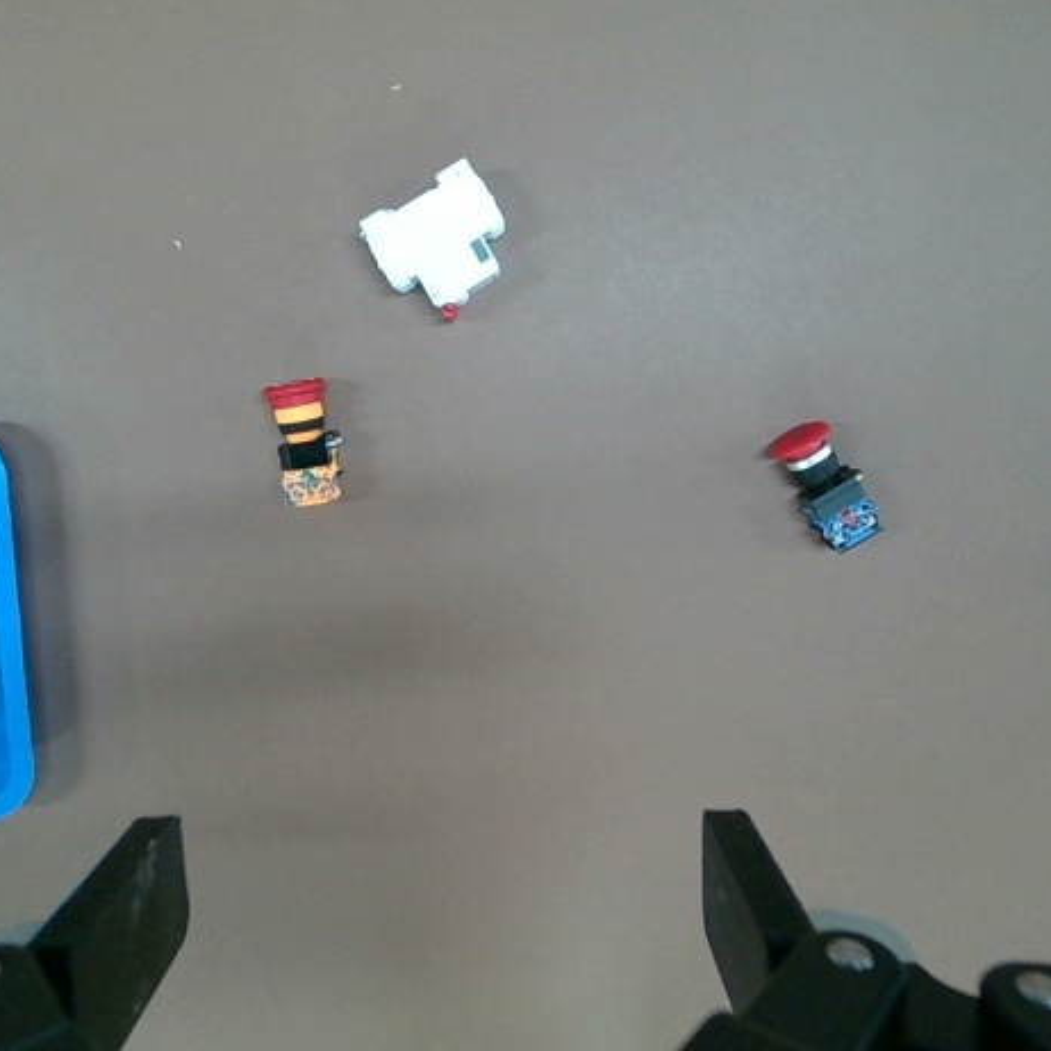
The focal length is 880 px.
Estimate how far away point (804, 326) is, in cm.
55.3
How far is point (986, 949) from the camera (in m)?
0.615
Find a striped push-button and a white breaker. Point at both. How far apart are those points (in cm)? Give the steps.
Striped push-button: at (305, 444), depth ≈ 54.2 cm
White breaker: at (435, 235), depth ≈ 51.4 cm
Offset in the image plane ≈ 14.6 cm
Depth offset = 54.2 - 51.4 = 2.8 cm
Total distance = sqrt(offset in the image plane^2 + depth offset^2) = sqrt(14.6^2 + 2.8^2) = 14.9 cm
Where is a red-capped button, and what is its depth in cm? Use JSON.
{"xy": [822, 481], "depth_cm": 54.4}
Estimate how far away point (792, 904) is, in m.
0.118
